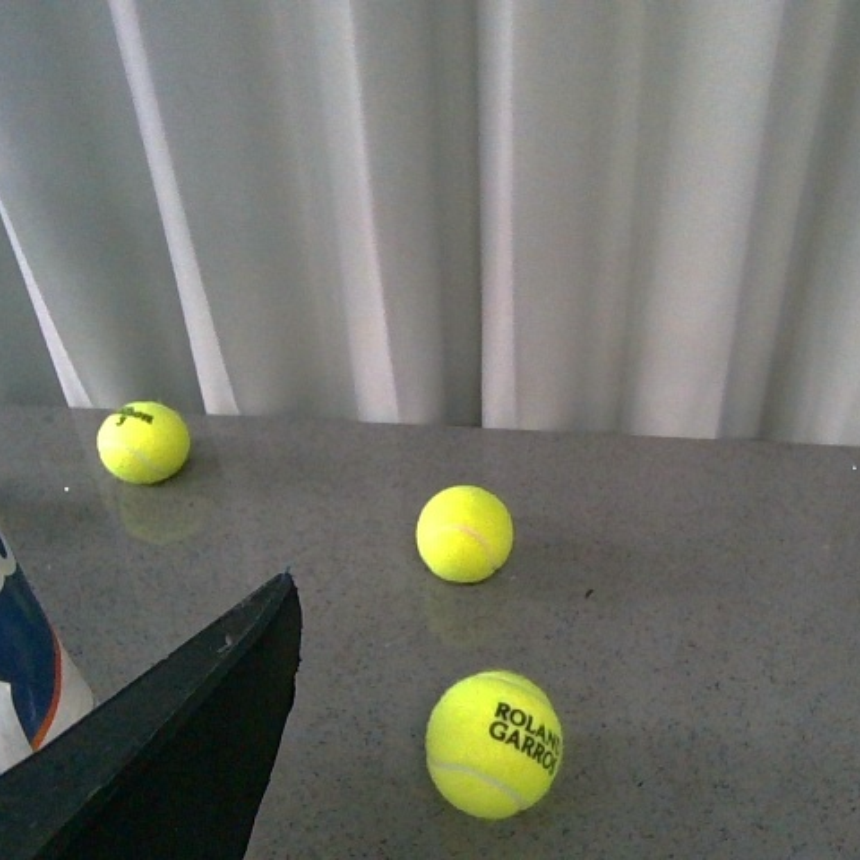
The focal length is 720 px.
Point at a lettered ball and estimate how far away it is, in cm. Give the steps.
Position in the image: (493, 726)
Opposite edges: (427, 744), (561, 744)
Size in the image = 561 - 427 = 134 px
True size: about 6.5 cm
Depth = focal length * true size / size in the image = 720 * 6.5 / 134 = 34.9 cm
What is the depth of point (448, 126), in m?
0.595
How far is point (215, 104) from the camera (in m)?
0.568
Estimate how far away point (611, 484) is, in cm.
63.8
